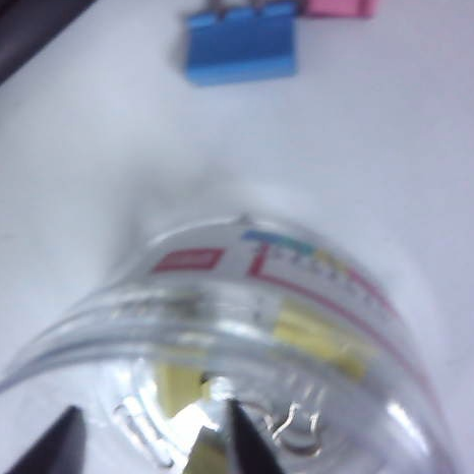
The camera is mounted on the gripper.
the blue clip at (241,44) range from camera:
4 inches
